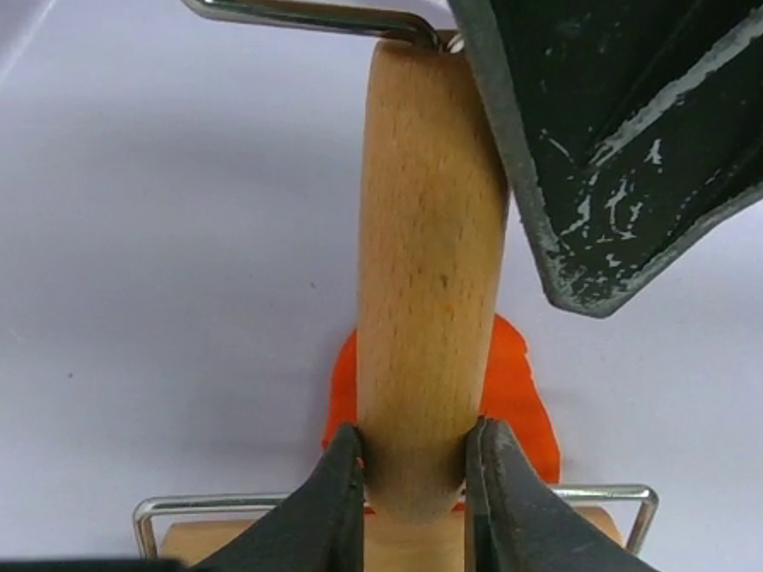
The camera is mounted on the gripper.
Determine the physical width of the wooden roller at (434, 181).
Answer:
About 0.9 inches
camera to the wooden roller at (434, 181) distance pls
Answer:
About 4.2 inches
